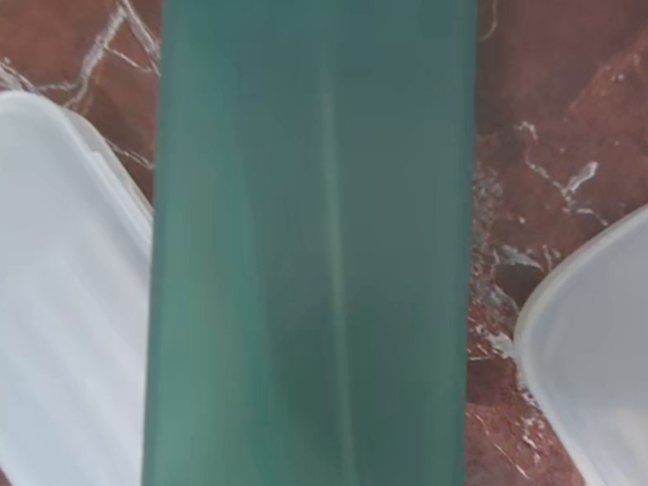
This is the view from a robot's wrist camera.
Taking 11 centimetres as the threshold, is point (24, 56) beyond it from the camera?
Yes.

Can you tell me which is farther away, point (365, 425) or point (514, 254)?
Point (514, 254).

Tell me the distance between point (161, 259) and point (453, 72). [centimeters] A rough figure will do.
7 centimetres.

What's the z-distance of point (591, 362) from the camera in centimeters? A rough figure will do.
12 centimetres.

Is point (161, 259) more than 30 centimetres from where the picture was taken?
No.

